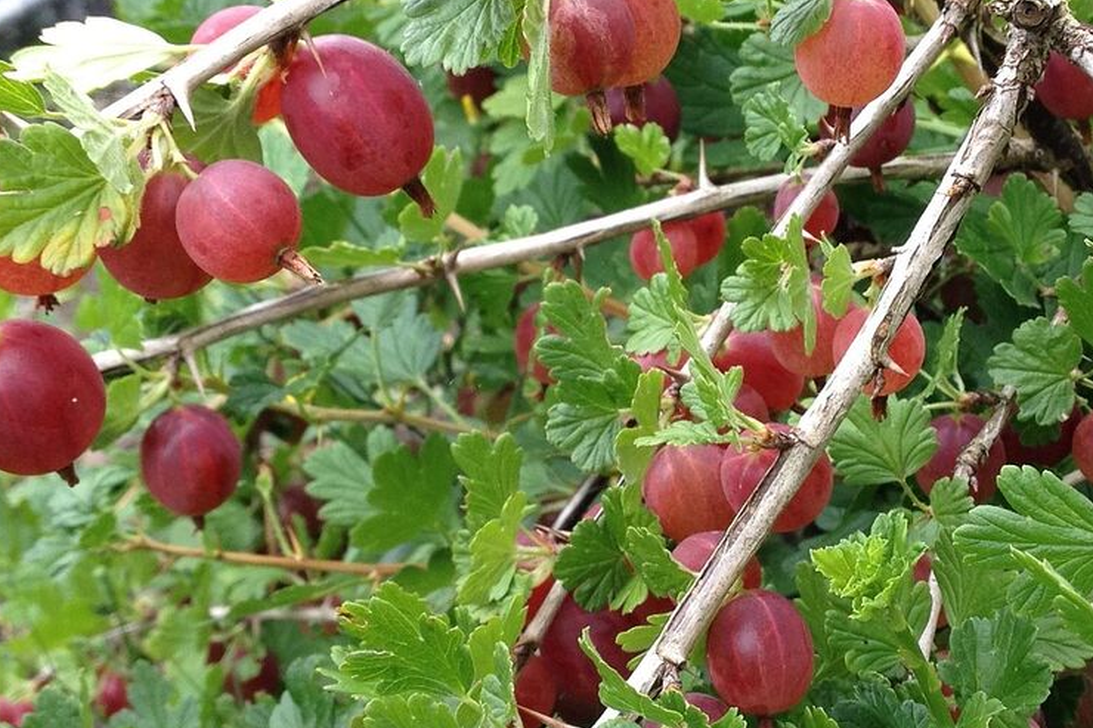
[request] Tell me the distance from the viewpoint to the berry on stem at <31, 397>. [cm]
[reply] Approximately 33.3 centimeters.
